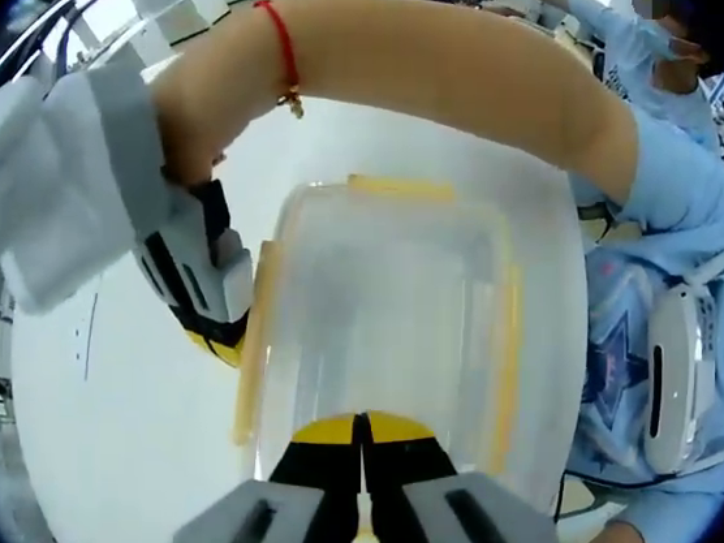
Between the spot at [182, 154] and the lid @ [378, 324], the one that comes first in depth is the spot at [182, 154].
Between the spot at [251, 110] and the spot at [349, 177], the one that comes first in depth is the spot at [251, 110].
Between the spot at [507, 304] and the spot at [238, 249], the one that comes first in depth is the spot at [238, 249].
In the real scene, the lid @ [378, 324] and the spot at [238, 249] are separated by 13 centimeters, point to point.
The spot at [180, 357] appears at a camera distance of 21 centimeters.
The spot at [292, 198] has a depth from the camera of 24 centimeters.
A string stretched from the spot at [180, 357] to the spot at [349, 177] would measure 23 centimeters.
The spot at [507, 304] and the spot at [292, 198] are 21 centimeters apart.
